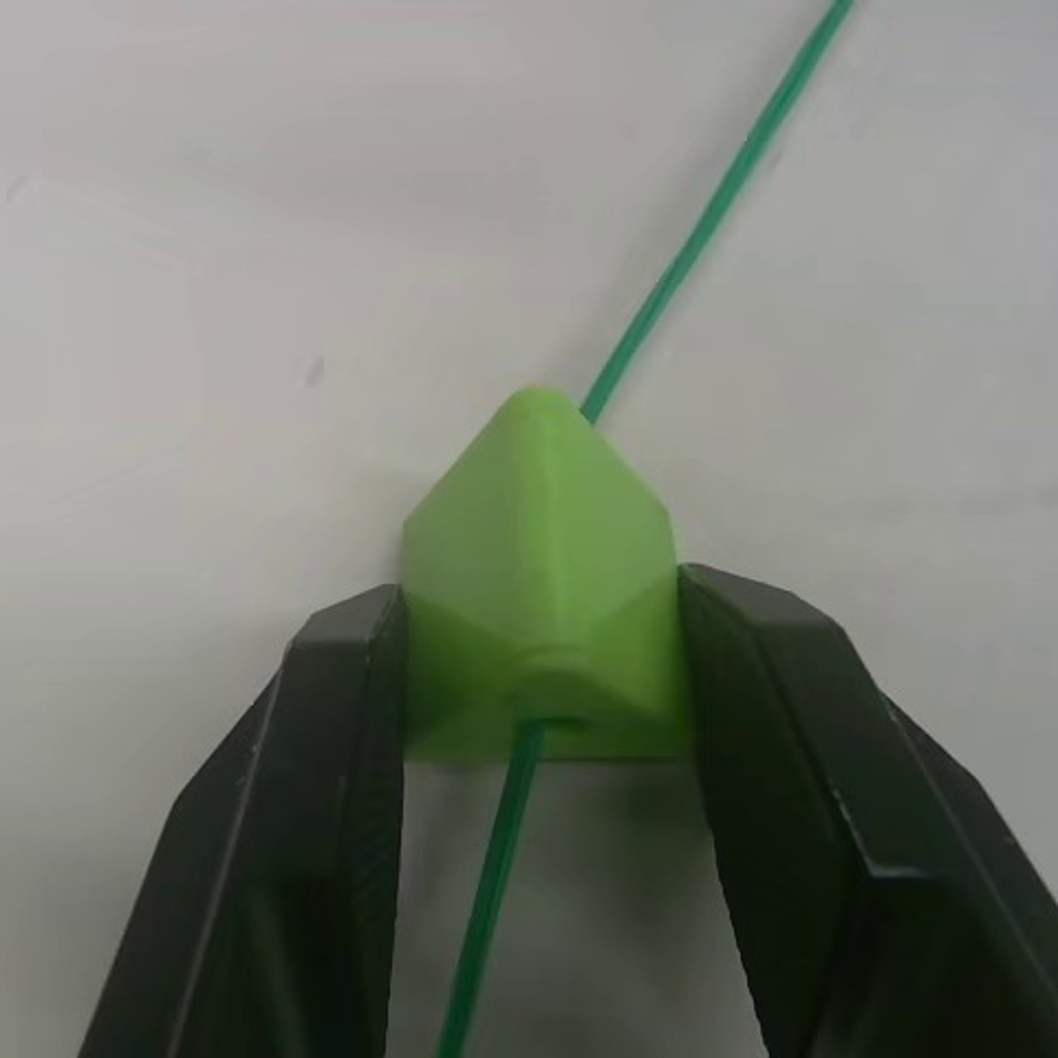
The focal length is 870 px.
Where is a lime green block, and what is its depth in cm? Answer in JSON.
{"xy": [545, 587], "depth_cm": 7.9}
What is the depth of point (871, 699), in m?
0.07
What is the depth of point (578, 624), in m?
0.08
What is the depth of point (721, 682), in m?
0.08
